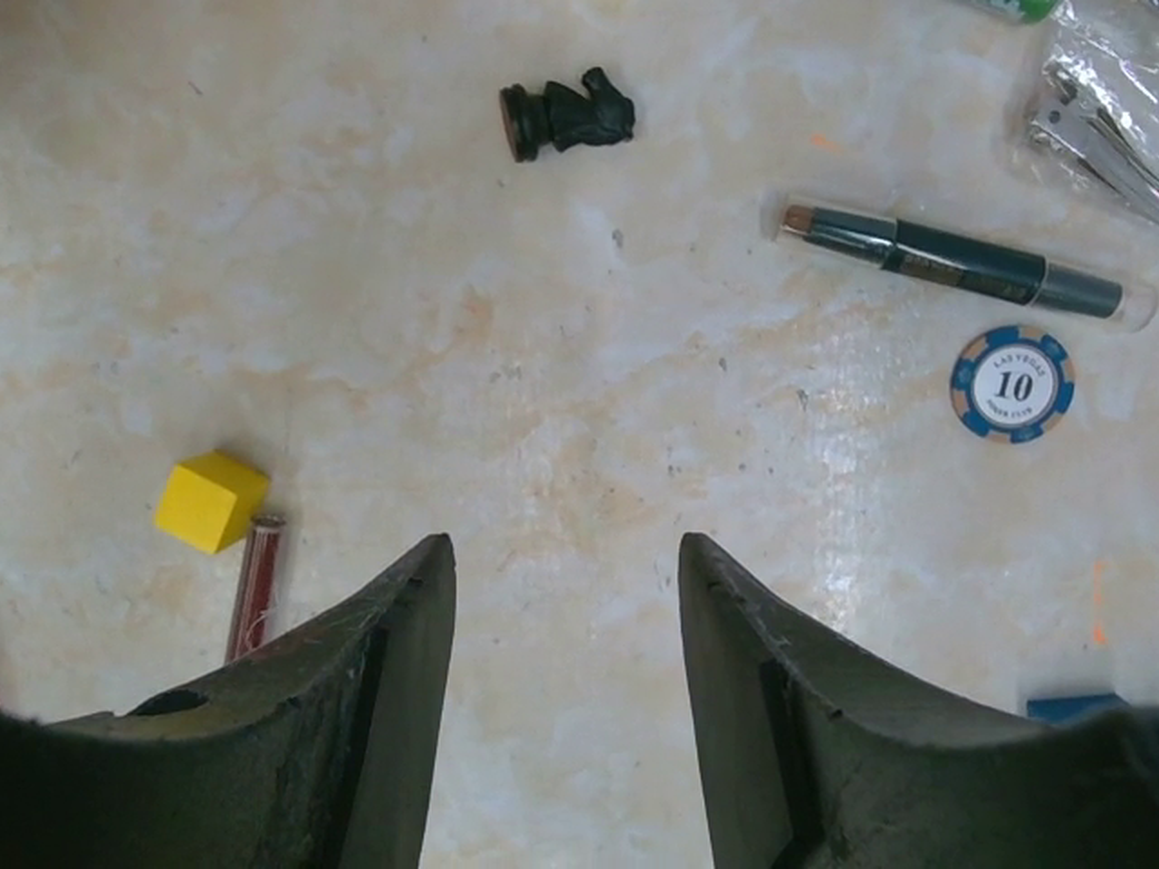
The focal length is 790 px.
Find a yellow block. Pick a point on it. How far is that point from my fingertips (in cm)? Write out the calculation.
Where the fingertips would meet: pixel (566, 548), depth ≈ 14.9 cm
Yellow block: pixel (216, 487), depth ≈ 26.9 cm
Forward = object depth − fingertip depth = 26.9 − 14.9 = 12.0 cm
Right of the fingertips ≈ -12.4 cm
Down from the fingertips ≈ -0.4 cm
Straight-line distance = √(forward² + right² + down²) = √(12.0² + (-12.4)² + (-0.4)²) = 17.3 cm
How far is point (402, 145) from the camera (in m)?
0.270
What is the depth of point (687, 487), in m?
0.281
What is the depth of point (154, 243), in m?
0.282
